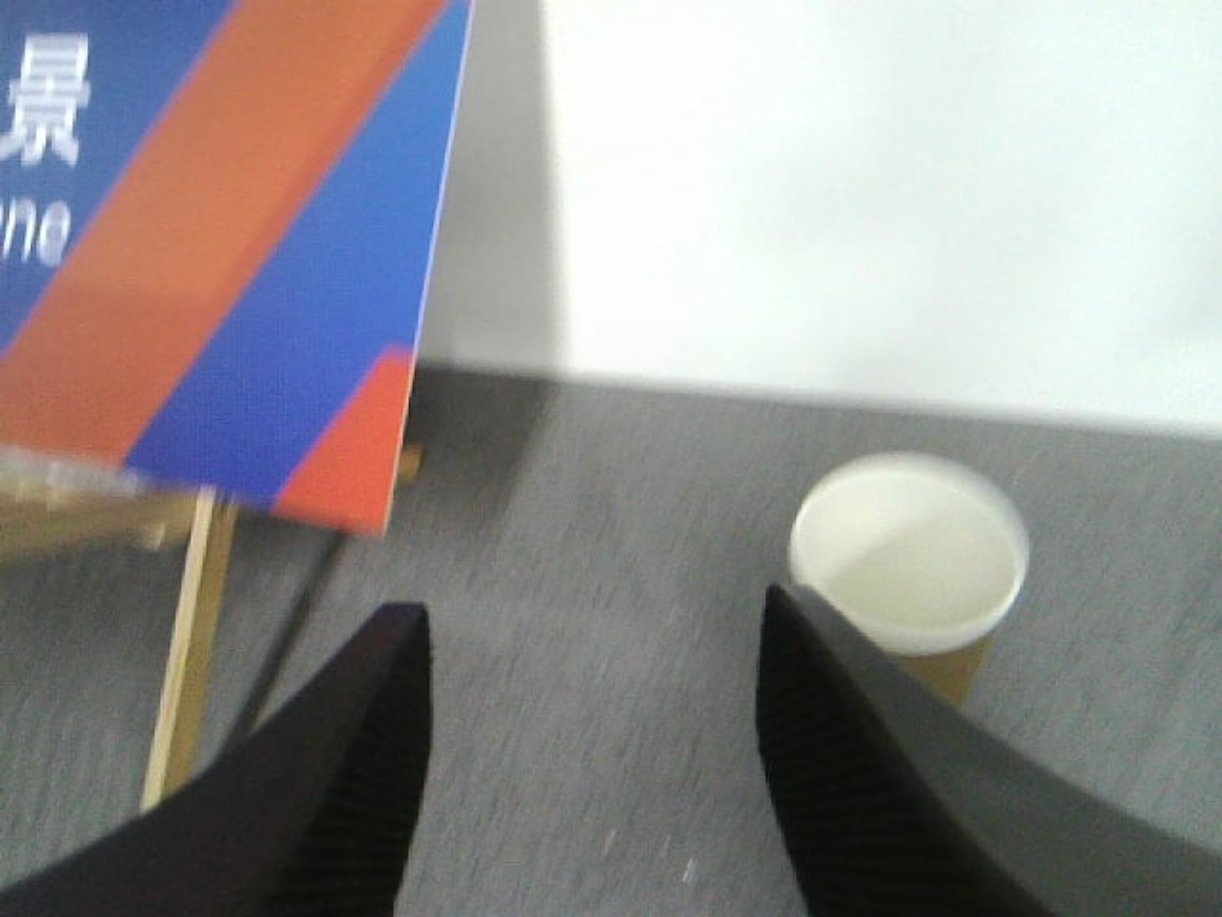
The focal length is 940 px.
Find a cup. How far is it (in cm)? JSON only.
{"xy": [905, 539], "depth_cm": 41.8}
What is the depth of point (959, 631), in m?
0.347
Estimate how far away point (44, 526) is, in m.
0.430
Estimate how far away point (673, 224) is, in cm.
58.1
